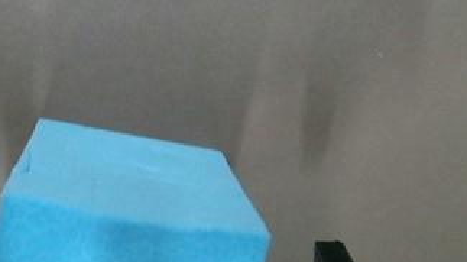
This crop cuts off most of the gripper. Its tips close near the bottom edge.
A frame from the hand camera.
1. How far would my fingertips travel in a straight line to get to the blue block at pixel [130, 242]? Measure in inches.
1.9
